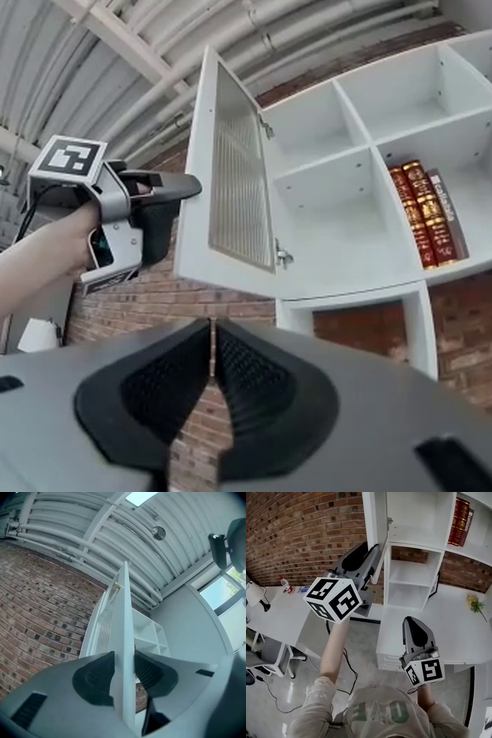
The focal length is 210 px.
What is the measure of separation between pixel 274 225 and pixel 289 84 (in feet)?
3.791

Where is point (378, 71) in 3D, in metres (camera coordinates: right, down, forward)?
(0.463, -0.547, 0.520)

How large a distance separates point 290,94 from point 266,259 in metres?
1.162

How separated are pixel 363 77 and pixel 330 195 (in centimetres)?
42.6

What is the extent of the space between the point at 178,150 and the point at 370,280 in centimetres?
156.5

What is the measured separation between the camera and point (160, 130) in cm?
144.0

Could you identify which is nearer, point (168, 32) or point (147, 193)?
point (147, 193)

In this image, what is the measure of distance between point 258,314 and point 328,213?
0.451 meters

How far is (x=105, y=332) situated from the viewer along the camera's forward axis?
4.267ft

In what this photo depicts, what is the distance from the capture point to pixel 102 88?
1.304m

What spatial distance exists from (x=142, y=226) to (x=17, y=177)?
4.225m

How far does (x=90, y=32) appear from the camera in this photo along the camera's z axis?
0.826 meters

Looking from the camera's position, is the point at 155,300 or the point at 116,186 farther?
the point at 155,300

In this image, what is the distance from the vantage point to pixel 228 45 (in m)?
0.881

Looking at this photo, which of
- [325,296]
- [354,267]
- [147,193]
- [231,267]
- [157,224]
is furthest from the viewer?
[354,267]

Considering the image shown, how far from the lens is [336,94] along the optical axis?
0.611 metres

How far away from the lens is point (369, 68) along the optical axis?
516 mm

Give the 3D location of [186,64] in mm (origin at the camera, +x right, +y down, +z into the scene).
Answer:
(-326, -1073, 956)

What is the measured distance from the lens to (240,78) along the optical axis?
1.105 metres

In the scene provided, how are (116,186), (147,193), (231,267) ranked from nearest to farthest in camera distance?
(116,186) < (147,193) < (231,267)

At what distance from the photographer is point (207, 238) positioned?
0.281m

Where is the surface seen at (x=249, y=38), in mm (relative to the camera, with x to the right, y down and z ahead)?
(68, -1187, 905)
